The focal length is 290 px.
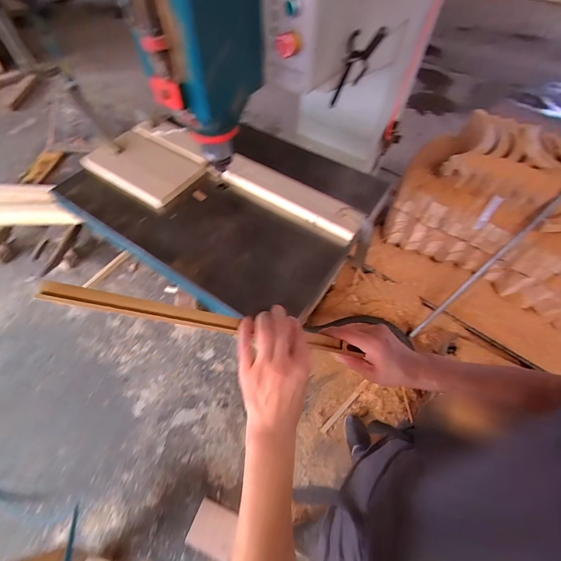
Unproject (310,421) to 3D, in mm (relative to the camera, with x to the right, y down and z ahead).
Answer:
(140, 657, 1357)

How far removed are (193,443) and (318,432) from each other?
1.859 feet

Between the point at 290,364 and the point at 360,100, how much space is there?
1.144 metres

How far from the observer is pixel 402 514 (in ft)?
1.083

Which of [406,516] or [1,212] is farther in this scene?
[1,212]

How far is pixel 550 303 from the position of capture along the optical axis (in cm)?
130.2

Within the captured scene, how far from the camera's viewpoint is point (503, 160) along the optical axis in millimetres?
1108

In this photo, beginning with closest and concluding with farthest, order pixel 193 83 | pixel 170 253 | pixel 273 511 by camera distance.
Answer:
1. pixel 273 511
2. pixel 193 83
3. pixel 170 253

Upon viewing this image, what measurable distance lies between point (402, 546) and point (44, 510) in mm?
1545

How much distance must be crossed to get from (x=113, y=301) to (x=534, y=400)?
0.547m

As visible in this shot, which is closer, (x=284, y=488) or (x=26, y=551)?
(x=284, y=488)

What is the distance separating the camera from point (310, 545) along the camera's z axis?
3.576 ft

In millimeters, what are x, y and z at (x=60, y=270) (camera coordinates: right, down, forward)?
(-1358, -61, 1793)

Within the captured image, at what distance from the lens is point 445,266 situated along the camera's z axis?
1.478 meters

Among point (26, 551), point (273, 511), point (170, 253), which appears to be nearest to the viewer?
point (273, 511)

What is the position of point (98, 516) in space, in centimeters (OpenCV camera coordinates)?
(-71.6, 92.8, 114.7)

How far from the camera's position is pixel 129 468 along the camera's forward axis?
1.199 m

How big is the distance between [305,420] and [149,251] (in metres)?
1.061

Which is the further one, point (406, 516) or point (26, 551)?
point (26, 551)

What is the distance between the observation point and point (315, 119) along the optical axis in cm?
129.5

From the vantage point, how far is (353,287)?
1669mm

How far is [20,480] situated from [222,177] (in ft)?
5.046

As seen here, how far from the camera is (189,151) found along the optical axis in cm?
89.8
